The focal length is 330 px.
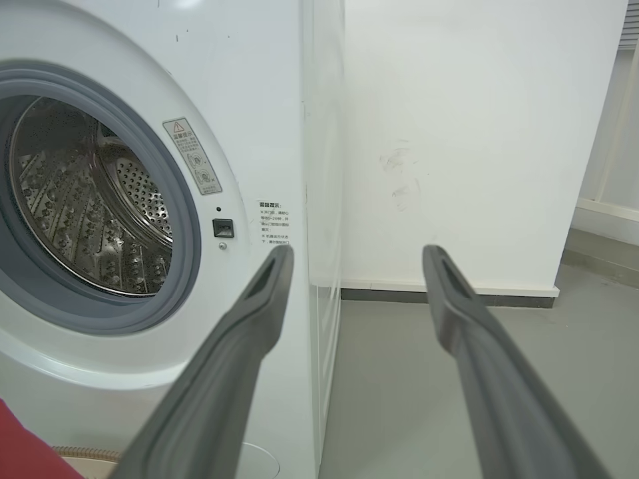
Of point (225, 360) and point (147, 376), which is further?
point (147, 376)

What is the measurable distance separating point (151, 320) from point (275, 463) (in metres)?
0.299

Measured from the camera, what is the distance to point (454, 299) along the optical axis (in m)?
0.084

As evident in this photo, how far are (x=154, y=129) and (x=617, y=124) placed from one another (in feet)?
5.070

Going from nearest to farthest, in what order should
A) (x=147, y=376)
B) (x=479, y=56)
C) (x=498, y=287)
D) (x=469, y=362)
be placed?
1. (x=469, y=362)
2. (x=147, y=376)
3. (x=479, y=56)
4. (x=498, y=287)

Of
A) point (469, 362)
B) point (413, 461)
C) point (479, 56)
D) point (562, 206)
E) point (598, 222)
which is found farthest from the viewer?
point (598, 222)

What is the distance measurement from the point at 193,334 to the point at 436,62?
31.73 inches

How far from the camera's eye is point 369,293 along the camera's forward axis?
1077mm

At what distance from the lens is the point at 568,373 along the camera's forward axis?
752 millimetres

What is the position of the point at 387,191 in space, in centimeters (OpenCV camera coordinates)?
(19.7, -13.9, 93.9)

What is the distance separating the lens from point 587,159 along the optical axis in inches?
31.95

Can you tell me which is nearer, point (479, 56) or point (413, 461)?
point (413, 461)

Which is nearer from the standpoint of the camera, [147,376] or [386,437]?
[147,376]

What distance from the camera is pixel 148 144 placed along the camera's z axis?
0.359 m

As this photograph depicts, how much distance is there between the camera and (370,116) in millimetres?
868

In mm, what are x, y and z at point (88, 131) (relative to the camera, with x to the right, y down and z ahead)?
(-500, -235, 749)

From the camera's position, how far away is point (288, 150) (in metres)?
0.322

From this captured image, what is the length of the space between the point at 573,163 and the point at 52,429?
127.5 cm

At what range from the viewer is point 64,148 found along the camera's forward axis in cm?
71.6

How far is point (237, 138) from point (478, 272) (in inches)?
35.45

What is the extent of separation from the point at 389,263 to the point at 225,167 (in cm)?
75.4

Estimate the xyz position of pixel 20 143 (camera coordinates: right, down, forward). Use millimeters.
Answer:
(-440, -142, 510)

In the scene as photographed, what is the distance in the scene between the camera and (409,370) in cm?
80.3
